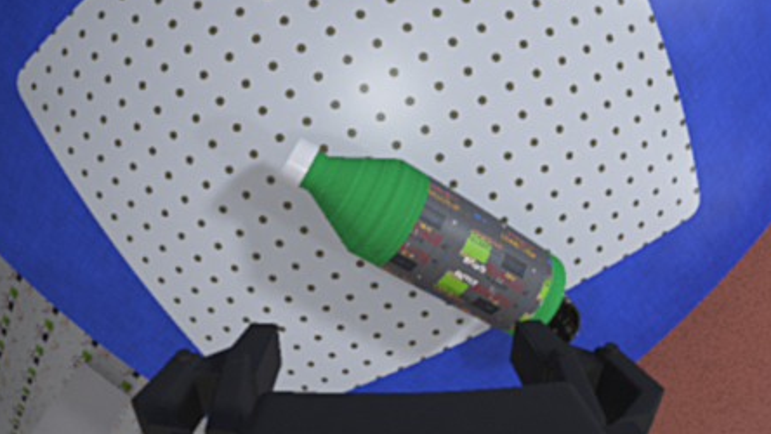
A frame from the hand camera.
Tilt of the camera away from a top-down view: 22 deg
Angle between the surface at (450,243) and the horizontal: 21 deg
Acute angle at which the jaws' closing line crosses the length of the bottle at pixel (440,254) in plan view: 31 deg
